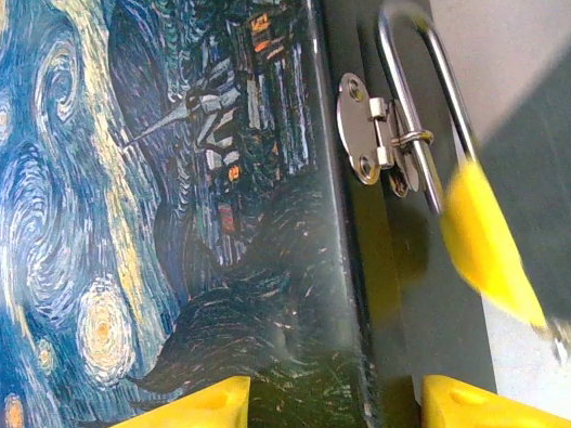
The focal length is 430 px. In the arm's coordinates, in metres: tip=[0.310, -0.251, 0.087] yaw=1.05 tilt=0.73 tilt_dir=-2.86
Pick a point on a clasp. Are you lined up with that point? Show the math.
Clasp: pixel (376, 141)
Where the gripper would land if lowered vertically: (341, 401)
Error right in the picture ≈ 0.009 m
Error up in the picture ≈ 0.057 m
Picture right, in the arm's axes = (cos(yaw), sin(yaw)) = (cos(1.05), sin(1.05)) = (0.498, 0.867)
Picture up, in the arm's axes = (-sin(yaw), cos(yaw)) = (-0.867, 0.498)
Move = error right × picture right + error up × picture up = 0.009 × (0.498, 0.867) + 0.057 × (-0.867, 0.498) = (-0.045, 0.036) m
Target = tip + move = (0.310, -0.251) + (-0.045, 0.036) = (0.265, -0.215) m
Length of the move = √((-0.045)² + 0.036²) = 0.058 m
Lined up (within 0.02 m)? 0.058 ≥ 0.02, so no
